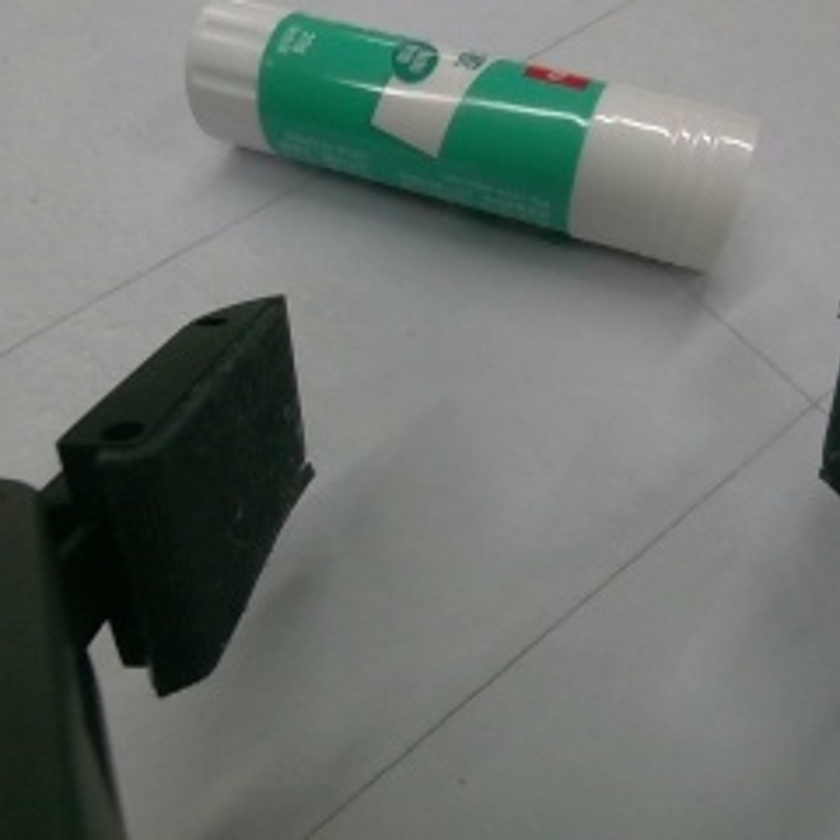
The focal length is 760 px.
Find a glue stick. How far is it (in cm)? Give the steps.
Pixel: (610, 162)
Edges: (186, 58), (739, 196)
Apparent span = sqrt((739 - 186)**2 + (196 - 58)**2) = 570 px
Real span ~ 9.6 cm
Distance from the camera = focal length * real span / apparent span = 760 * 9.6 / 570 = 12.8 cm
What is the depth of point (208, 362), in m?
0.084
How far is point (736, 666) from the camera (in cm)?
10.6
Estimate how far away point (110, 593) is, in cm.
7.4
